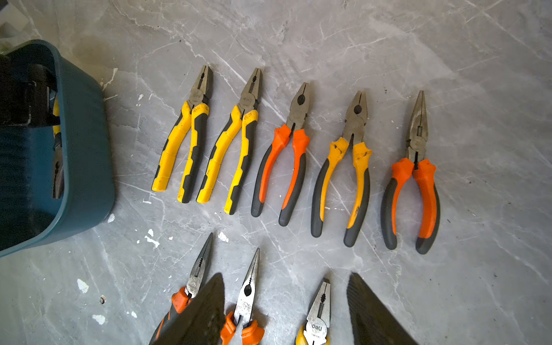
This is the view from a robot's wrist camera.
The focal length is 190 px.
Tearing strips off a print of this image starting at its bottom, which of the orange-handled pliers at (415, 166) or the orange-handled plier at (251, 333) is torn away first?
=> The orange-handled plier
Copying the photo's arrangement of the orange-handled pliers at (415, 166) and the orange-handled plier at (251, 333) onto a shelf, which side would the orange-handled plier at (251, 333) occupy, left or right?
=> Left
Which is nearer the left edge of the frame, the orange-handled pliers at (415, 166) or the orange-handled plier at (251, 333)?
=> The orange-handled plier
